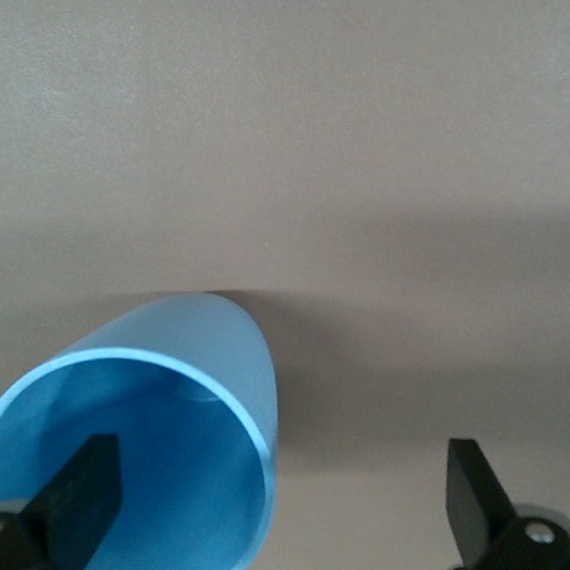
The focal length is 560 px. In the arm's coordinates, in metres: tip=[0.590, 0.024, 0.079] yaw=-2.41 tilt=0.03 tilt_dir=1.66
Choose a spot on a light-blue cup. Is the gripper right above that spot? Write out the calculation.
Light-blue cup: at (211, 497)
Going straight down, the gripper lands at: (288, 450)
Gap right in the image ≈ -0.029 m
Gap up in the image ≈ -0.031 m
Image right, in the arm's axes = (cos(yaw), sin(yaw)) = (cos(-2.41), sin(-2.41)) = (-0.744, -0.668)
Image up, in the arm's axes = (-sin(yaw), cos(yaw)) = (0.668, -0.744)
Move = gap right × image right + gap up × image up = -0.029 × (-0.744, -0.668) + (-0.031) × (0.668, -0.744) = (0.001, 0.042) m
Goal = tip + move = (0.590, 0.024) + (0.001, 0.042) = (0.591, 0.066) m
Distance to move = √(0.001² + 0.042²) = 0.042 m
Lined up (within 0.02 m)? 0.042 ≥ 0.02, so no
